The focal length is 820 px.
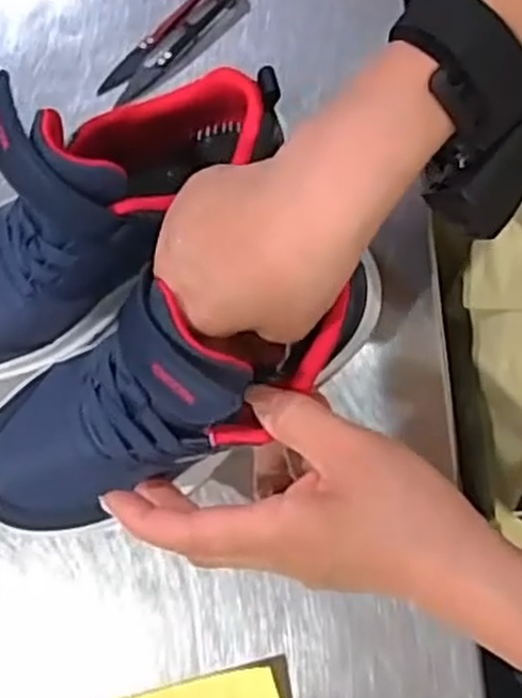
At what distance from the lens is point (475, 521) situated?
1.034ft

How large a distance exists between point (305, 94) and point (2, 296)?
0.209 meters

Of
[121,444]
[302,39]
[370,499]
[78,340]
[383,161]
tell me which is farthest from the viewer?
[302,39]

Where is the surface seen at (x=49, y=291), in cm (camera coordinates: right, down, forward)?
(-9.7, -2.7, 37.7)

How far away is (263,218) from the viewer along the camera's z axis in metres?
0.301

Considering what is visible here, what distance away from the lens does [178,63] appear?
1.530 ft

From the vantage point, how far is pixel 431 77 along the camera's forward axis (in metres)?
0.283

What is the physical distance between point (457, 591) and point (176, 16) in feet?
1.129

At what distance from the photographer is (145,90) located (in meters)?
0.465

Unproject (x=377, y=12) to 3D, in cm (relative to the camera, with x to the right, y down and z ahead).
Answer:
(7.1, -20.4, 47.5)

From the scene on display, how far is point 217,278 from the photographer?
31.6 cm

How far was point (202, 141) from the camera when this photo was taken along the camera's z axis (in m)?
0.438

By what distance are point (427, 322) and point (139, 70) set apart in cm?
22.2

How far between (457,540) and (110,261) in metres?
0.188

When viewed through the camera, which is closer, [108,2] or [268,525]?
[268,525]

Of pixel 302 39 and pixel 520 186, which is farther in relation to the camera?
pixel 302 39

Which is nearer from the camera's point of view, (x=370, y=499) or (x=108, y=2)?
(x=370, y=499)

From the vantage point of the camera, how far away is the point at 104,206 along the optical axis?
34.6 cm

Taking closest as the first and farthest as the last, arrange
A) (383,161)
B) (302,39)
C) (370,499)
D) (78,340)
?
1. (383,161)
2. (370,499)
3. (78,340)
4. (302,39)

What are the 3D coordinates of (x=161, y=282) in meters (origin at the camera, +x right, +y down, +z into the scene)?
(-0.040, -0.027, 0.331)

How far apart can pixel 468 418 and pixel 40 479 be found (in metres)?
0.239

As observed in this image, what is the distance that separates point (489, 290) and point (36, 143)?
0.261 m

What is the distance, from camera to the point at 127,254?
0.375m
